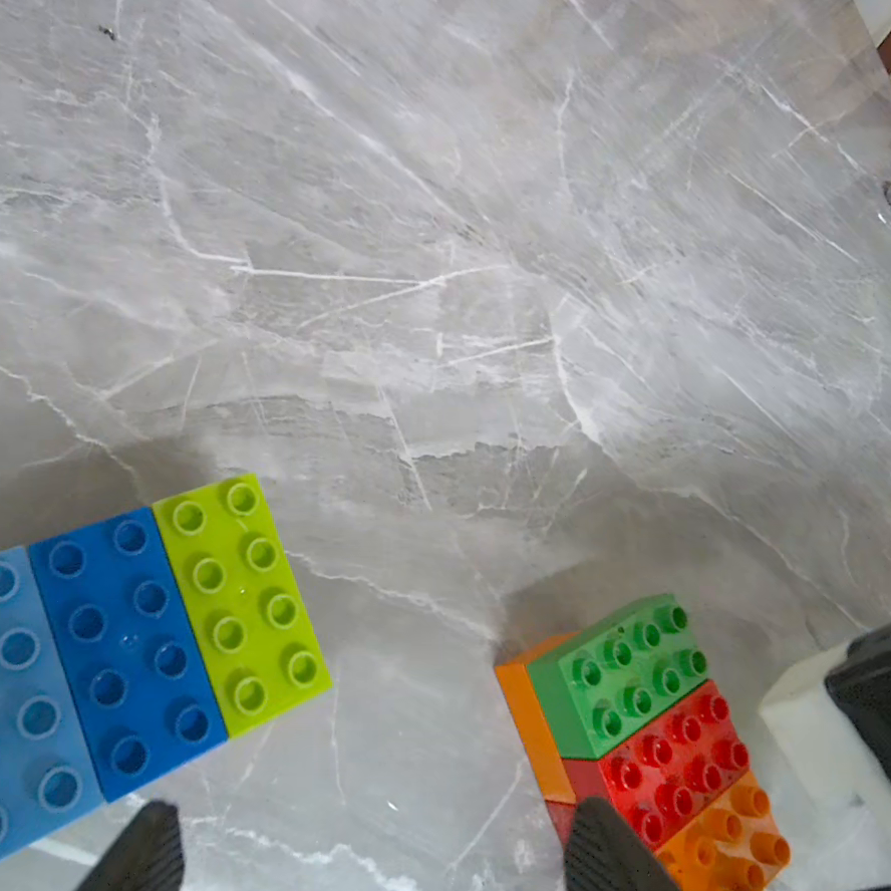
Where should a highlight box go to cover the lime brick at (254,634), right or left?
left

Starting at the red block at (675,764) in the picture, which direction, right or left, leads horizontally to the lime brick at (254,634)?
left

